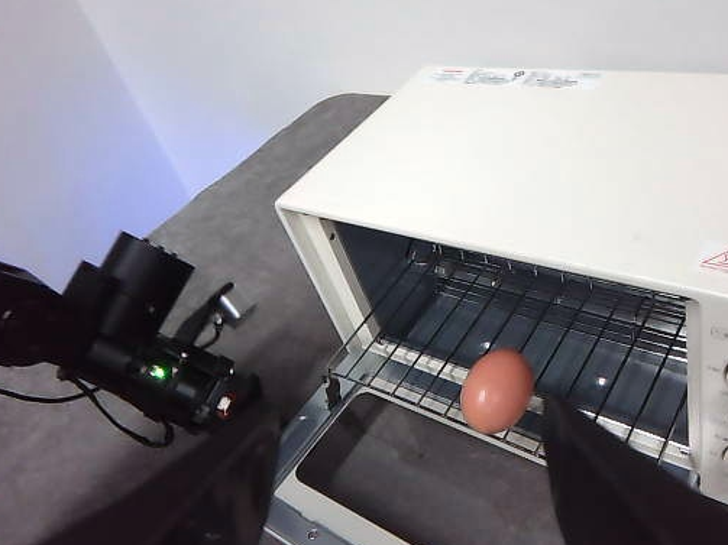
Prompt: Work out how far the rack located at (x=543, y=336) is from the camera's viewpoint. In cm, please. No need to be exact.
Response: 54 centimeters.

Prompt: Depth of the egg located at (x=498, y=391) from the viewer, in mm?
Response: 436 millimeters.

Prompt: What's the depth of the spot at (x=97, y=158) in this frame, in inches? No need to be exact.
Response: 51 inches.

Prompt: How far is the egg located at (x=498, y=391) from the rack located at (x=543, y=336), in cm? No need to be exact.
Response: 12 centimeters.

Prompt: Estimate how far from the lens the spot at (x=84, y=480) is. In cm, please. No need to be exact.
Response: 61 centimeters.

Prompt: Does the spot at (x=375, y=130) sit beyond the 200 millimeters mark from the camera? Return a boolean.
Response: True

